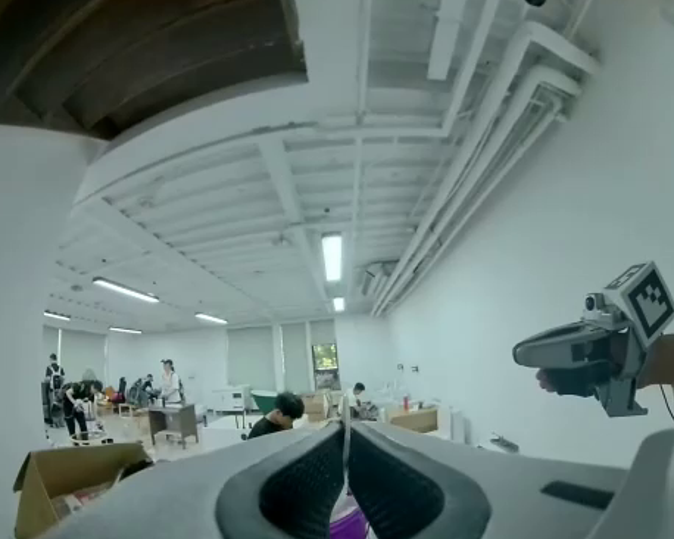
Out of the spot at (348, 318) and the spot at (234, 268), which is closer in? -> The spot at (234, 268), by the look of it.
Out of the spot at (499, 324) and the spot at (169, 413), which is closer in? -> The spot at (499, 324), by the look of it.
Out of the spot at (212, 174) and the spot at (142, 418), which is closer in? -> The spot at (212, 174), by the look of it.
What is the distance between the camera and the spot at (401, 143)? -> 1.57 metres from the camera.
